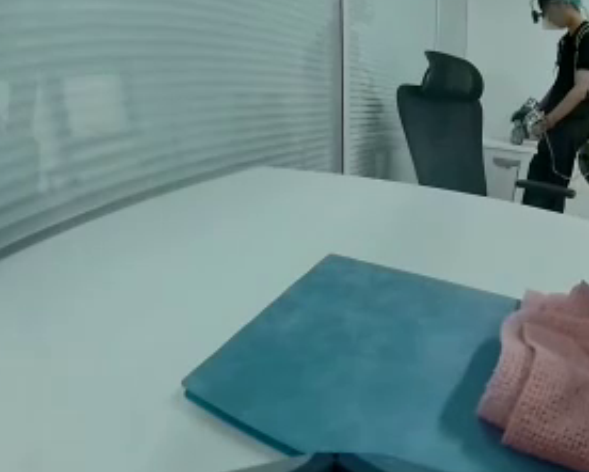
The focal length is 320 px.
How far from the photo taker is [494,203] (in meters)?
0.424

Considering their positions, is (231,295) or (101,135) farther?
(101,135)

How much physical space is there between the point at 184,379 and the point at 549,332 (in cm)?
18.4

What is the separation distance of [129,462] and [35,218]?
396mm

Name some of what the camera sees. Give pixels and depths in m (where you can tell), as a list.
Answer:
- person [570,50]
- notebook [357,349]: 0.157 m

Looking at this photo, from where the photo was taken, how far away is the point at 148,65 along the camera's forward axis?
469 millimetres

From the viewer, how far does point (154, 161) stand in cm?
51.4

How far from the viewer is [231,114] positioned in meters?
0.626

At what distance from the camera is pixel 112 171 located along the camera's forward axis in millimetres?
457

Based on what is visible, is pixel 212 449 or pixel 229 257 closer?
pixel 212 449

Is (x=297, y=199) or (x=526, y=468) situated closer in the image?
(x=526, y=468)

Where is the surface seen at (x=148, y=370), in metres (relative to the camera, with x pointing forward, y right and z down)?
(0.160, -0.082, 0.071)

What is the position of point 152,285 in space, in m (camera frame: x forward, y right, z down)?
(0.251, -0.115, 0.037)

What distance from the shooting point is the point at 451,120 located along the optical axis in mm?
1138

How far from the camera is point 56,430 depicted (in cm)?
12.1

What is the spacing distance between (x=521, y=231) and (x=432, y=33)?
5.402 feet

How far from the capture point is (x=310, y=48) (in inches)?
30.64

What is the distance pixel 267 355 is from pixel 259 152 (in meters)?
0.607
